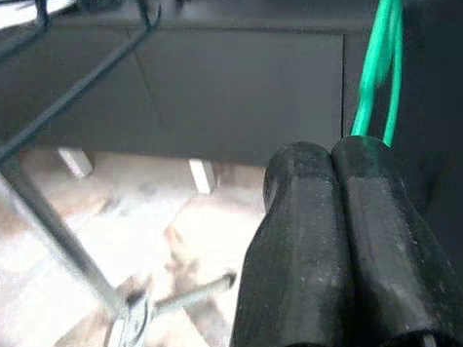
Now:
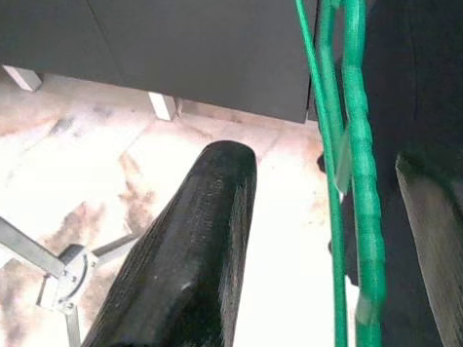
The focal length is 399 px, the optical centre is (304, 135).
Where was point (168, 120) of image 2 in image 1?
[207, 193]
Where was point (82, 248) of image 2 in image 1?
[144, 296]
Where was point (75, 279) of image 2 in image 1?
[137, 326]
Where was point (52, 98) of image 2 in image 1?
[102, 182]
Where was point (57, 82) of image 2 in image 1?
[106, 168]
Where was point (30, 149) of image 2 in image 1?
[82, 229]
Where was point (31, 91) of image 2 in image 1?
[84, 176]
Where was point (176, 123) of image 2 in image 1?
[216, 195]
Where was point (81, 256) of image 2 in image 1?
[143, 304]
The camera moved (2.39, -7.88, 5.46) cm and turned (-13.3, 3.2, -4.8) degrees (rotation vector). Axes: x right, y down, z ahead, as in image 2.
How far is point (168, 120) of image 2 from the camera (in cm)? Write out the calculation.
Match in image 1: (207, 193)
Lens distortion: small
Corrected for the turn = (207, 193) rotated by (13.3, -3.2, 4.8) degrees = (183, 91)
Shift in y = 91 - 120 = -29 px
Pixels from centre = 91 - 135 = -44 px
Depth = (focal length * move down - pixels from centre * move ahead) / shift = (399 * (-7.88) - (-44) * 5.46) / (-29) = (-3144.12 - (-240.24)) / (-29) = -2903.88 / (-29) = 100.1 cm
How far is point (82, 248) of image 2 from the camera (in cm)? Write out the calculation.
Match in image 1: (144, 296)
Lens distortion: small
Corrected for the turn = (144, 296) rotated by (13.3, -3.2, 4.8) degrees = (119, 184)
Shift in y = 184 - 248 = -64 px
Pixels from centre = 184 - 135 = 49 px
Depth = (focal length * move down - pixels from centre * move ahead) / shift = (399 * (-7.88) - 49 * 5.46) / (-64) = (-3144.12 - 267.54) / (-64) = -3411.66 / (-64) = 53.3 cm
